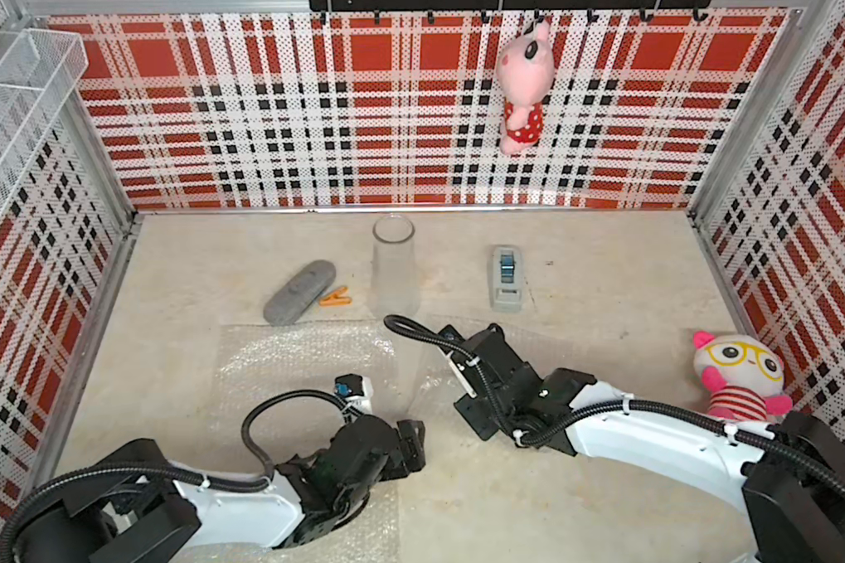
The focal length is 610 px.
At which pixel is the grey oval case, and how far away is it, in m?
(295, 298), 1.061 m
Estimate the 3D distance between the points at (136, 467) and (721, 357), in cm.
85.0
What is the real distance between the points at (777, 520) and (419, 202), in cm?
93.4
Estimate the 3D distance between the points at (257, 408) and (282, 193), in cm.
59.4
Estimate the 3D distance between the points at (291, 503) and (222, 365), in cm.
44.0
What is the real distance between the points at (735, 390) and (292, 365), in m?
0.68
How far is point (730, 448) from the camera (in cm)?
48.7
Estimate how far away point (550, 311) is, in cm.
108.9
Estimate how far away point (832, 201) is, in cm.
91.0
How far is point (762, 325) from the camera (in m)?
1.08
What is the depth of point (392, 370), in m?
0.99
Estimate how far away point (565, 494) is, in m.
0.88
